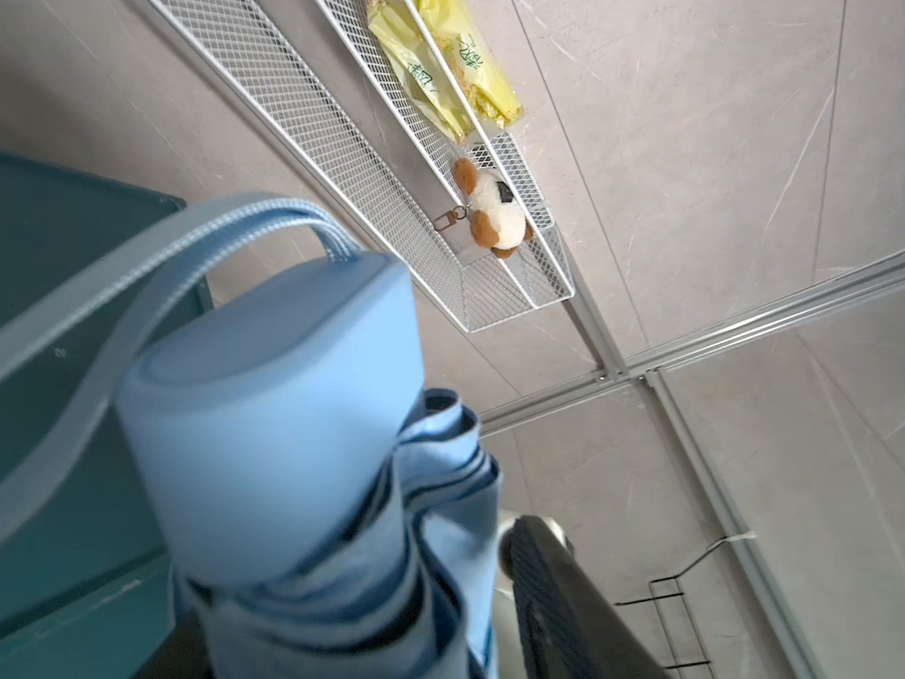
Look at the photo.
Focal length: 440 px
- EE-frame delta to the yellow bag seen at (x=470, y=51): Right by 49 millimetres, then up by 97 millimetres, then forward by 274 millimetres
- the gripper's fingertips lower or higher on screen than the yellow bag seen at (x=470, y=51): Lower
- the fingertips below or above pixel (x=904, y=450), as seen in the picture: Below
